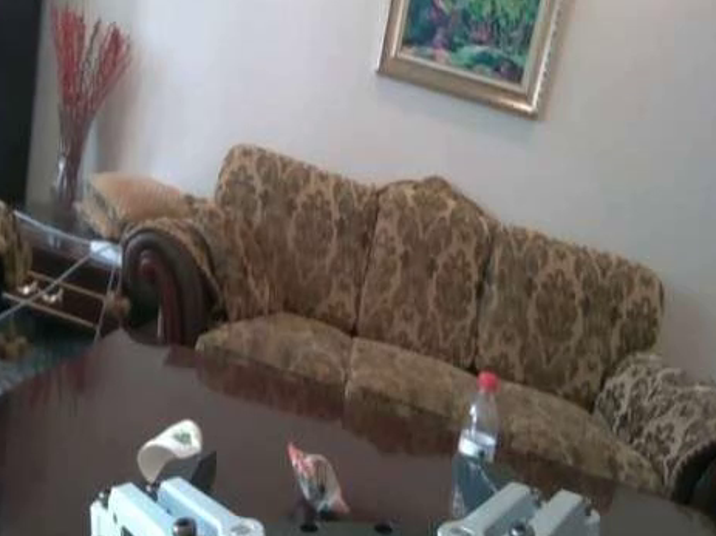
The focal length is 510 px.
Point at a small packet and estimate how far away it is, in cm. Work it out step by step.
Location: (319, 482)
Opposite edges: (298, 485), (335, 472)
Size in the image = sqrt((335 - 298)^2 + (485 - 472)^2) = 39 px
Physical size: about 7.1 cm
Depth = focal length * physical size / size in the image = 510 * 7.1 / 39 = 92.8 cm
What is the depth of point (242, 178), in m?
2.35
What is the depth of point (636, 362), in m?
2.11
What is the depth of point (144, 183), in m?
2.37
